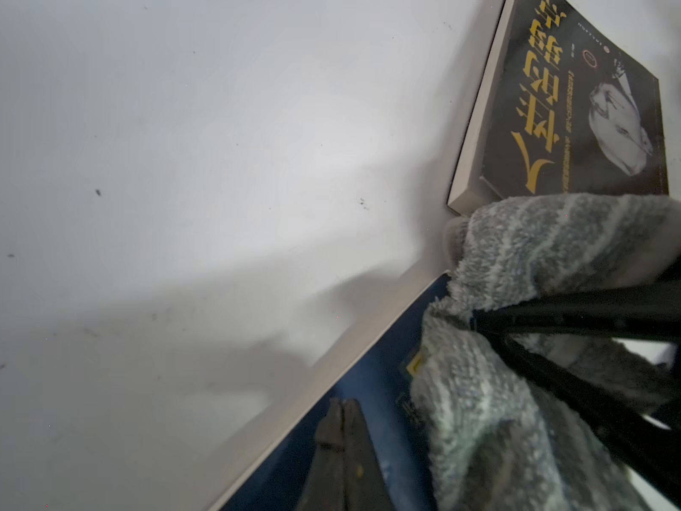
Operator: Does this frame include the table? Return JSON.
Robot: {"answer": true}
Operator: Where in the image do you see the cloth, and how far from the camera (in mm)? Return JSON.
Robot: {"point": [530, 248], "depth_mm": 97}
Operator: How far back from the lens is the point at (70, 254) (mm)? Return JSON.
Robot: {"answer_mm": 94}
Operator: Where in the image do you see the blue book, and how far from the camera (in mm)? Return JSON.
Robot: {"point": [380, 354], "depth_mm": 113}
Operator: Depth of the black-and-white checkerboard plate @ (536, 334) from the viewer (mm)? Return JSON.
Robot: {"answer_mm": null}
